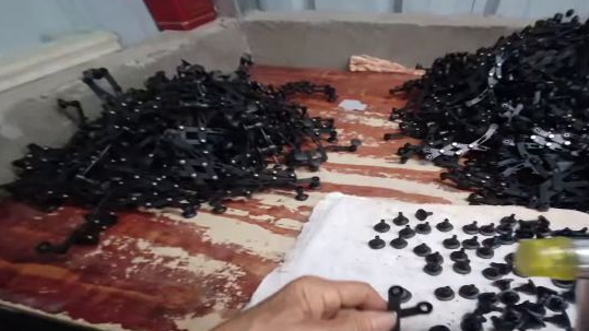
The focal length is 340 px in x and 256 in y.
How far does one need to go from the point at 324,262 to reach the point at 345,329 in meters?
0.133

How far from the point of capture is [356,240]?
31.7 centimetres

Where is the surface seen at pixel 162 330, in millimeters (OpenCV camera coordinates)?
(-112, 184, 270)

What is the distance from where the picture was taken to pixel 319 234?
335 millimetres

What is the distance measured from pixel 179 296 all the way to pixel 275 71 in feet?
2.376

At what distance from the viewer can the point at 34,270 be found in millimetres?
364

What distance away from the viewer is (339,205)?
368mm

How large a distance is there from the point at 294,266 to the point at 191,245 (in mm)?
129

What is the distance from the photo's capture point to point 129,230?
404 millimetres

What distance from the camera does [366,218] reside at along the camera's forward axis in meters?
0.341

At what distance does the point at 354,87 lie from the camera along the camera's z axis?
764 millimetres

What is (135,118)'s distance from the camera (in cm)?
48.7

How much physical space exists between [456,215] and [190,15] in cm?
76.1

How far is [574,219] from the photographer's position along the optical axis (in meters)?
0.294

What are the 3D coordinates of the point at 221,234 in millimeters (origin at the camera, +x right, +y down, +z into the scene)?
(-80, 102, 376)

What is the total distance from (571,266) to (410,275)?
16.5 cm

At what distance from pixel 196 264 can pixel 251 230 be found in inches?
2.86

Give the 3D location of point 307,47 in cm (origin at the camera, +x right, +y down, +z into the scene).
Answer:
(3.9, -33.2, 86.2)
